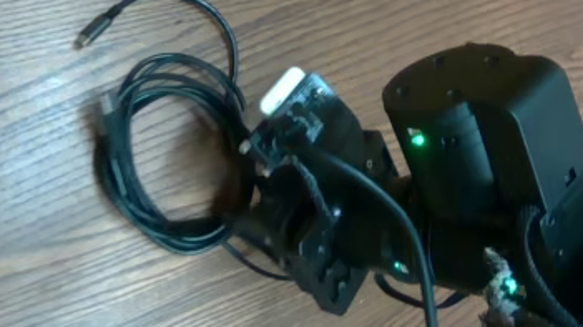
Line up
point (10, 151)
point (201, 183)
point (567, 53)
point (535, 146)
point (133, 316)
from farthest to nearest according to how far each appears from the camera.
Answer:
1. point (567, 53)
2. point (201, 183)
3. point (133, 316)
4. point (10, 151)
5. point (535, 146)

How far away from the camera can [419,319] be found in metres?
0.517

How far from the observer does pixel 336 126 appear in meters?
0.313

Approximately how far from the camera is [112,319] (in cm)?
37.2

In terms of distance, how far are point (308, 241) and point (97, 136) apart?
0.560ft

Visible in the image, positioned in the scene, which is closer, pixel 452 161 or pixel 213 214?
pixel 452 161

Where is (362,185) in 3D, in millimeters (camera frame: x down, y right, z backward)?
(11, 37, -297)

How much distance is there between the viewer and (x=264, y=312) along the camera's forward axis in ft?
1.426

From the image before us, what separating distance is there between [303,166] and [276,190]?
0.042 meters

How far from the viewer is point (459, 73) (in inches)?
9.39

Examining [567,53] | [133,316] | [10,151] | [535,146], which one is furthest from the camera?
[567,53]

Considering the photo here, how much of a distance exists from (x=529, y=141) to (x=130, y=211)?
0.844ft

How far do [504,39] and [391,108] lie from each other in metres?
0.406

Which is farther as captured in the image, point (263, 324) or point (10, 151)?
point (263, 324)

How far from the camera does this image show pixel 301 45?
0.460 m

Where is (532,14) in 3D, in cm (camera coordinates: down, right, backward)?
(-16.5, 26.1, -61.7)

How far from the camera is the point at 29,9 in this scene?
13.62 inches

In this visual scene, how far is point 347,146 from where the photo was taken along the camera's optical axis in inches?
12.61

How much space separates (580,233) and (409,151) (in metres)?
0.077

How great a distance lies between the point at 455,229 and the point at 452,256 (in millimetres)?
14

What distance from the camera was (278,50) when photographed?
1.470ft

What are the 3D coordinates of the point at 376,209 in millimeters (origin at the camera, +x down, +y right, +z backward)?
(24, 44, -299)
